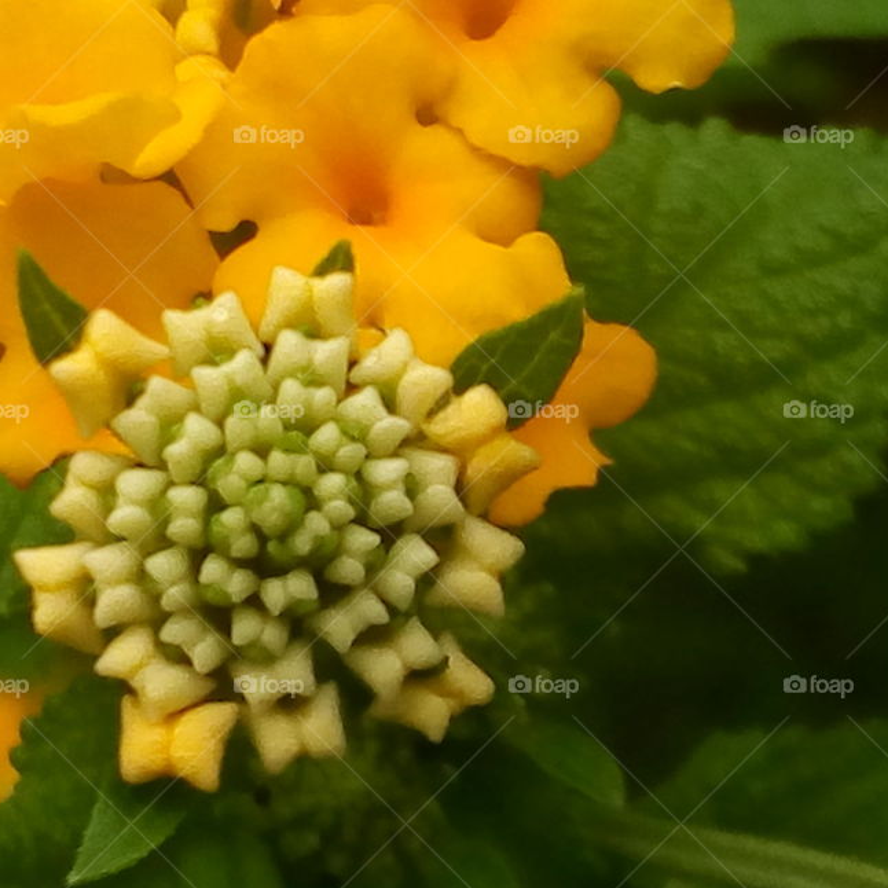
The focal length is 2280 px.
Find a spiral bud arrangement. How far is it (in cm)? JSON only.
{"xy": [272, 528], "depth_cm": 6.3}
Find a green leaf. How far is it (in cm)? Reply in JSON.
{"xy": [525, 356], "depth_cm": 6.5}
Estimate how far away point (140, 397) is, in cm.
6.5
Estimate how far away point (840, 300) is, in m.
0.084
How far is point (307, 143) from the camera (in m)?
0.068
